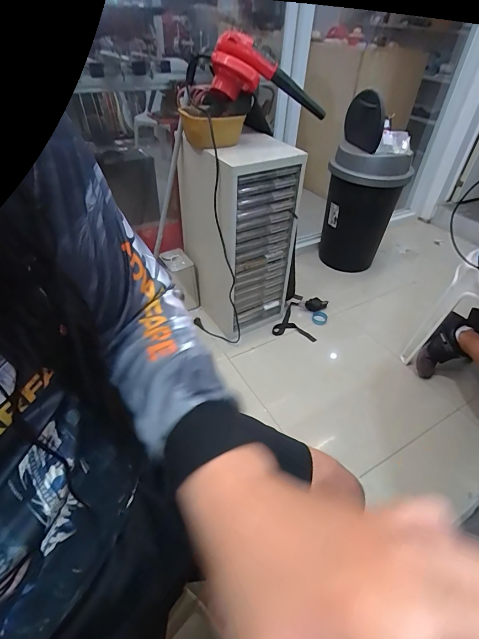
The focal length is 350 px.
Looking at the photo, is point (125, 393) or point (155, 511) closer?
point (125, 393)

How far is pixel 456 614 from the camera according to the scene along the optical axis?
0.158 meters

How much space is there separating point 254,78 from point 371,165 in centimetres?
78.7

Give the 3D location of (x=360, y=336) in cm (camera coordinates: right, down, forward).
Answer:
(53.6, 7.7, 155.3)

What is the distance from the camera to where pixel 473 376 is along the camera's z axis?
1.374 meters

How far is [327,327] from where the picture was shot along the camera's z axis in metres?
1.577

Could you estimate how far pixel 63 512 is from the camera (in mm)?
288

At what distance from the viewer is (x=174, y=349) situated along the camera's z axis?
1.027 feet

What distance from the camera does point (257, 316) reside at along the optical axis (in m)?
1.503

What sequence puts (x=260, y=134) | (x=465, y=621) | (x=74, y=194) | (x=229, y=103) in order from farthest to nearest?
(x=260, y=134), (x=229, y=103), (x=74, y=194), (x=465, y=621)

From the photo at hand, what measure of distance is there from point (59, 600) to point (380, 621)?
274mm

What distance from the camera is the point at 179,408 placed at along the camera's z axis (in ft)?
0.875

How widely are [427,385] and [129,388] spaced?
131.7 cm

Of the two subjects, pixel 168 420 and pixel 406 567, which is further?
pixel 168 420

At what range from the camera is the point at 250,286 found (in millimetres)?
1395

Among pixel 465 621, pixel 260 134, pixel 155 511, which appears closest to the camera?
pixel 465 621

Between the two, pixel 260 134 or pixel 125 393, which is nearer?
pixel 125 393

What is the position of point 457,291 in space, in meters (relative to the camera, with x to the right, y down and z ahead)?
(0.733, -0.094, 1.182)

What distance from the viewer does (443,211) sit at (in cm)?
226.7

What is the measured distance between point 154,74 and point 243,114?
1.995ft

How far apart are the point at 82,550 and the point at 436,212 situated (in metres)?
2.593

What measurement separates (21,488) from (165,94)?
1829 millimetres

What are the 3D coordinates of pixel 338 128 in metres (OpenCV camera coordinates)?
(0.475, -0.914, 1.682)
